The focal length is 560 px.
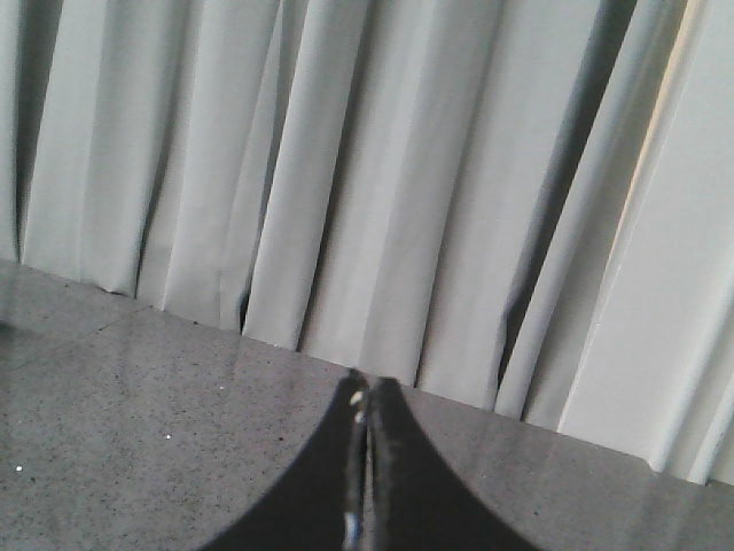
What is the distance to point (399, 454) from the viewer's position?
82 millimetres

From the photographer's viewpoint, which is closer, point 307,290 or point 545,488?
point 545,488

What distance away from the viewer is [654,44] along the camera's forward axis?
62.6cm

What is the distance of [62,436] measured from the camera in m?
0.476

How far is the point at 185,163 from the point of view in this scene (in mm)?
716

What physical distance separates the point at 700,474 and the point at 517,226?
0.368 metres

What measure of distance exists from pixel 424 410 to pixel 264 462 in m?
0.239

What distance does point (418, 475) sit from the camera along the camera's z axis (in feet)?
0.251

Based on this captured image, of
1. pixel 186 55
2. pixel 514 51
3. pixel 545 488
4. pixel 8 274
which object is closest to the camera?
pixel 545 488

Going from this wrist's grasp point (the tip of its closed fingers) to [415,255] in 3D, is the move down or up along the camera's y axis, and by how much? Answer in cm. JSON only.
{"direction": "up", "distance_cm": 4.2}

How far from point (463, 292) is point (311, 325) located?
213 millimetres

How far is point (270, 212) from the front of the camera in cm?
71.3

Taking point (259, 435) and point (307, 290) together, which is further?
point (307, 290)

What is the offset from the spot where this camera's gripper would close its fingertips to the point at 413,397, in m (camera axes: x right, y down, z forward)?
(0.053, 0.138, 0.593)

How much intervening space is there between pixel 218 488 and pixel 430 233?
382 millimetres

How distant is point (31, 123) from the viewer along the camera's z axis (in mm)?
779

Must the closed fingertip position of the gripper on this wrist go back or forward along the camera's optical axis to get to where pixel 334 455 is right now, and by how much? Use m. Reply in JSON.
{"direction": "back", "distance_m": 0.034}

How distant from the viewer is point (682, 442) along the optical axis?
684mm

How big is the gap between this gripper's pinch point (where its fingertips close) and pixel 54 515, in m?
0.380

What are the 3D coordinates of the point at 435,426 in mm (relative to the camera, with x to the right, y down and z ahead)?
(74, 189, 653)

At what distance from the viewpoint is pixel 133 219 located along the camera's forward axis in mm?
770

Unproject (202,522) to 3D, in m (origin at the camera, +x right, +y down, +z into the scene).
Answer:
(-0.126, 0.193, 0.421)

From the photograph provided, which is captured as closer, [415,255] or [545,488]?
[545,488]

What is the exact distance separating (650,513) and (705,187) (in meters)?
0.358

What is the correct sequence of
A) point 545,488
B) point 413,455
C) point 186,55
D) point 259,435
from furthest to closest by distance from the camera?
1. point 186,55
2. point 545,488
3. point 259,435
4. point 413,455

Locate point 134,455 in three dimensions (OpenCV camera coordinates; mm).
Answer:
(-199, 161, 476)

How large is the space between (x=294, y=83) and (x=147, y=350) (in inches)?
14.07
